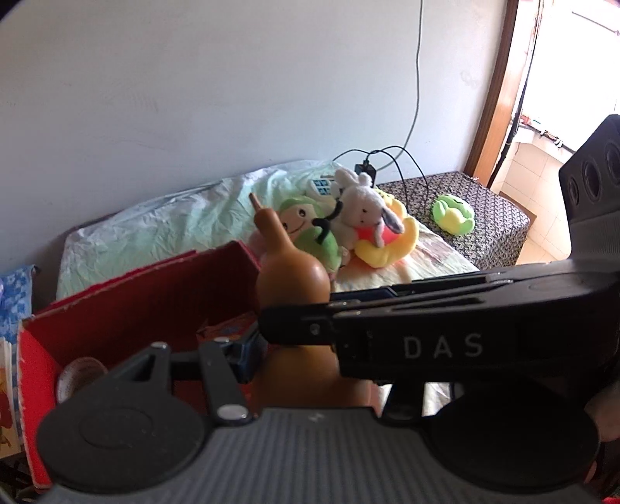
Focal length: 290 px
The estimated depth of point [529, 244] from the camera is 208.5 cm.
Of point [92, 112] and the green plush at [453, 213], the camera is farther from the green plush at [453, 213].
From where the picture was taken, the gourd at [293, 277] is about 13.6 cm away.
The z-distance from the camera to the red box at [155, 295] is 28.6 cm.
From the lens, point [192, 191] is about 62.0 cm away.
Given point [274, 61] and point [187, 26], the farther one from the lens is point [274, 61].
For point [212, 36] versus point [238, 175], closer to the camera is point [212, 36].
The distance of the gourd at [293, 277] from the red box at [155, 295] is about 23.0 cm.
